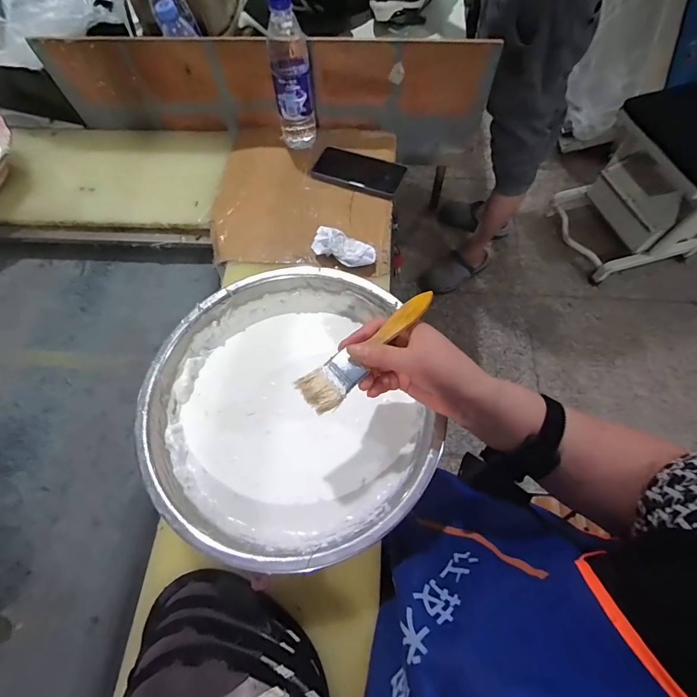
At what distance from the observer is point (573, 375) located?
131.2 centimetres

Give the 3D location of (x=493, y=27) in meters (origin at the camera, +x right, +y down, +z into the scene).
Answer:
(0.338, -0.750, 0.885)

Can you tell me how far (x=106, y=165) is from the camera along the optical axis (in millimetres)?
732

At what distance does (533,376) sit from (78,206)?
133.3cm

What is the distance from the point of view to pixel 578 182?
1.927 m

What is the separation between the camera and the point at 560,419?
13.63 inches

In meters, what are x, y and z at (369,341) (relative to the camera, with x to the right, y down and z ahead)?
(0.019, -0.006, 0.350)

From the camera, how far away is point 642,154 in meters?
1.384

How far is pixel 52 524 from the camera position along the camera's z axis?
51.6cm

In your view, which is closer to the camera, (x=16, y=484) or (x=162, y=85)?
(x=16, y=484)

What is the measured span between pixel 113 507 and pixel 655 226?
1.835m

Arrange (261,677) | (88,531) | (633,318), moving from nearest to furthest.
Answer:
(261,677), (88,531), (633,318)

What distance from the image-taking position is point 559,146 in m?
1.851

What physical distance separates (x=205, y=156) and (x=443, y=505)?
0.748 meters

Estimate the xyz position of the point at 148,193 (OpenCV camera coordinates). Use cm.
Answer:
(-37.1, -28.7, 70.3)

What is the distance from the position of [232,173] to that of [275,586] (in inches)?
26.75

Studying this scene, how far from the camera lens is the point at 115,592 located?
485mm

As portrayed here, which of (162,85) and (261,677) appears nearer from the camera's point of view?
(261,677)

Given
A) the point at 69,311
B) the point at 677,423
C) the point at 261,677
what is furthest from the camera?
the point at 677,423

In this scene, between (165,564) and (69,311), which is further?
(69,311)

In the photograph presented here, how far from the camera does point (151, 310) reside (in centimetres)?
67.9

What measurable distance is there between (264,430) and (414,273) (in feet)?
4.146

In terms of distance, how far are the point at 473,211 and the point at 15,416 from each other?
159.4 centimetres
